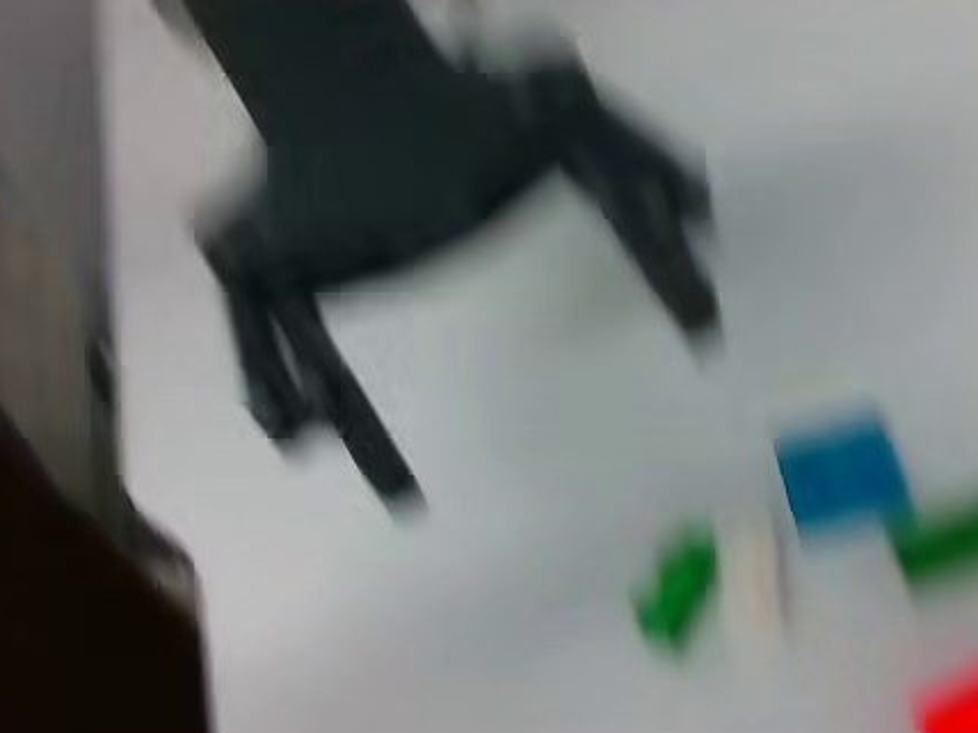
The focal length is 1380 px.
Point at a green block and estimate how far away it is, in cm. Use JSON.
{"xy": [938, 544], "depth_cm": 35.5}
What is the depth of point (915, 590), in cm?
35.4
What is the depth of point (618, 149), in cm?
30.2
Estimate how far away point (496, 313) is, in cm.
46.9
